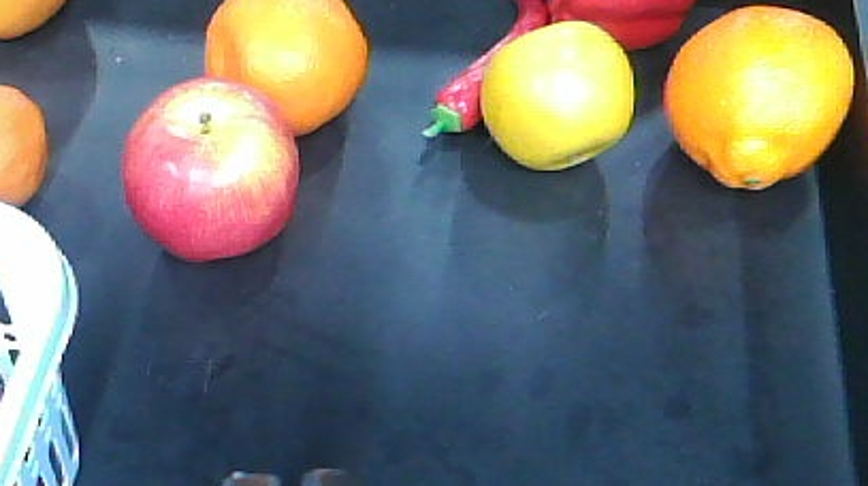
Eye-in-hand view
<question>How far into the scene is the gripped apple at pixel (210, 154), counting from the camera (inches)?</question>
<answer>21.2 inches</answer>
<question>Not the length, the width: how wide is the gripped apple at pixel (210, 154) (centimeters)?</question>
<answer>9.3 centimeters</answer>
